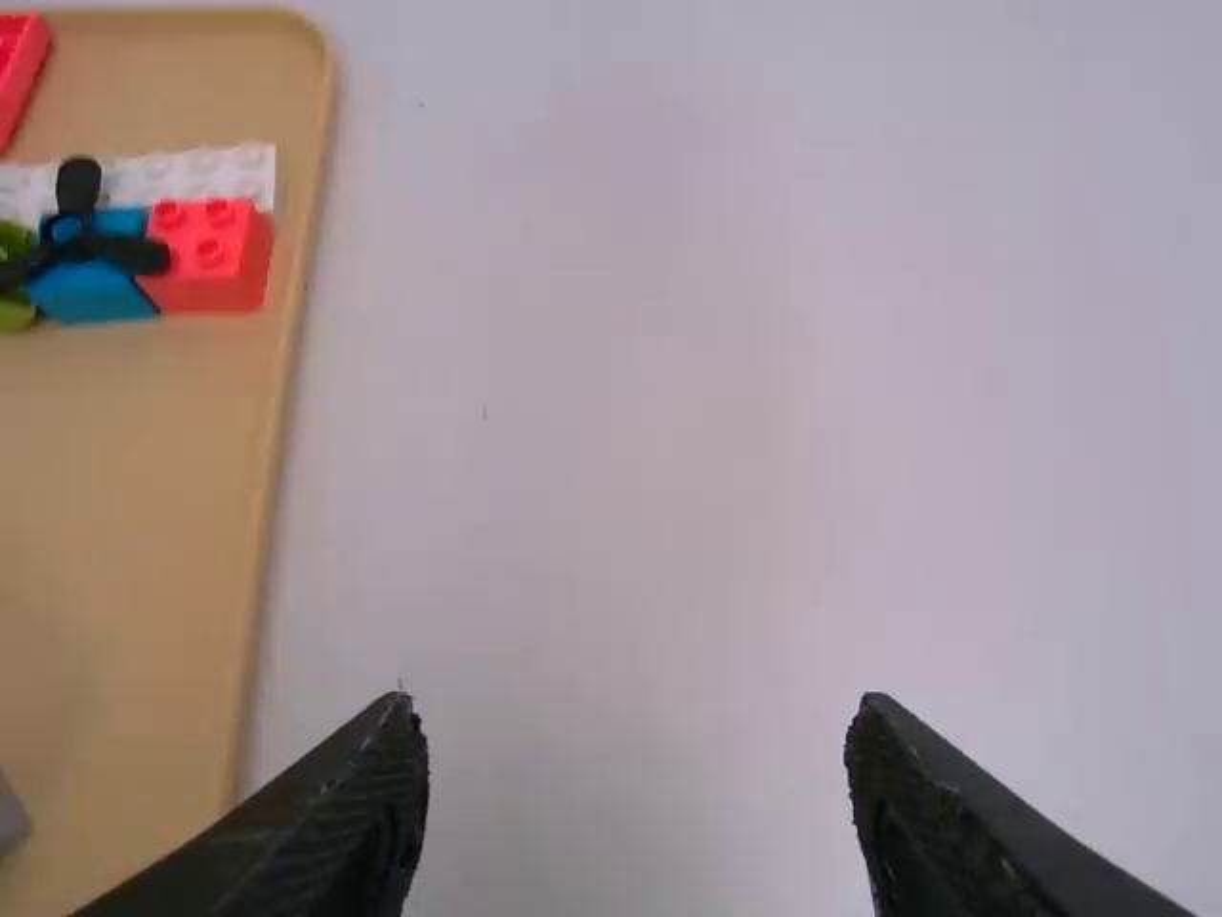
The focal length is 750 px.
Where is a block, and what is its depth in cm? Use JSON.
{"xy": [218, 237], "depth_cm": 23.5}
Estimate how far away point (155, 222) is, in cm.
23.9
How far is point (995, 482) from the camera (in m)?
0.23
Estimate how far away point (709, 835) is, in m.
0.19
